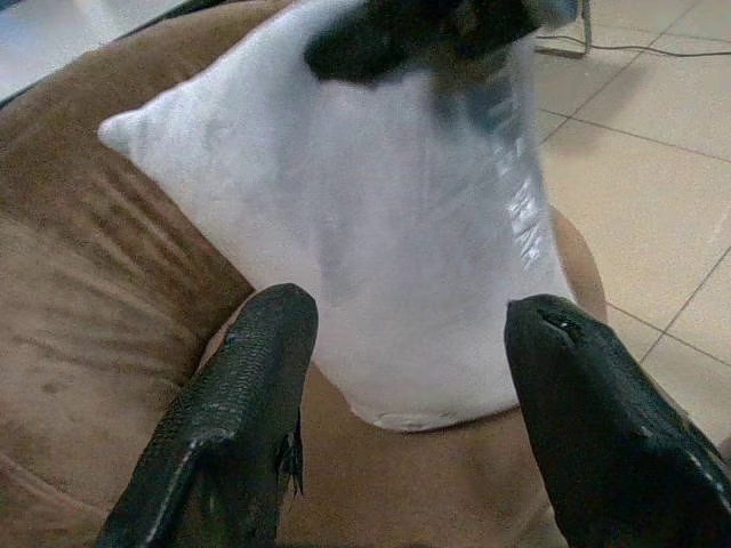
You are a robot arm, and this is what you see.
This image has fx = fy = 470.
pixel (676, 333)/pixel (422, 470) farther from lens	pixel (676, 333)
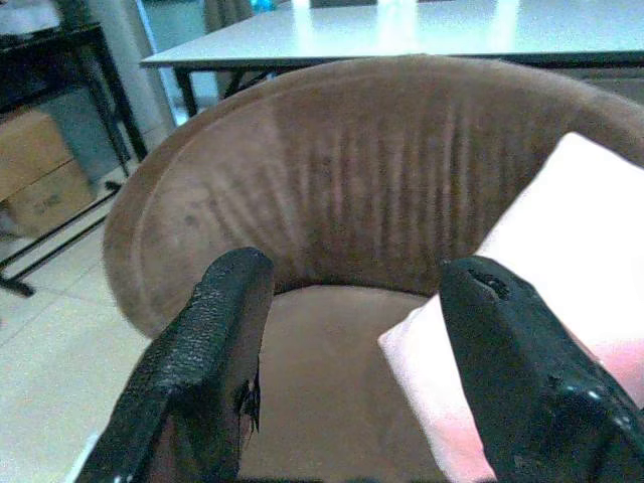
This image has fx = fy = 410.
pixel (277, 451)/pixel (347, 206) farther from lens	pixel (347, 206)
